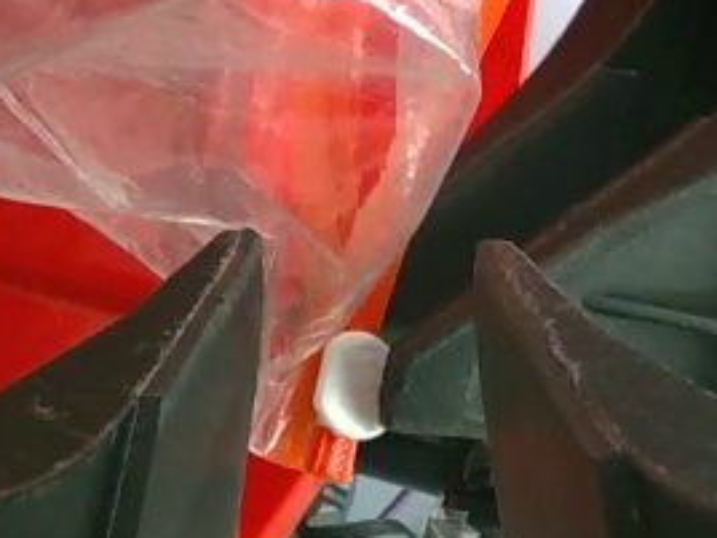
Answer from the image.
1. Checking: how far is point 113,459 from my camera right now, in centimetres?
Point 113,459 sits about 7.5 cm away.
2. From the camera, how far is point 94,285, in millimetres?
Roughly 226 mm from the viewpoint.
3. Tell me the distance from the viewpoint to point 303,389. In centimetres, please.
It's 17.1 cm away.
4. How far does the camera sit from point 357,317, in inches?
7.1 in, roughly.
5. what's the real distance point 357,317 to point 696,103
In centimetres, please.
Somewhere around 8.0 cm.
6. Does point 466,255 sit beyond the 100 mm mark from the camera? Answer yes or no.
Yes.
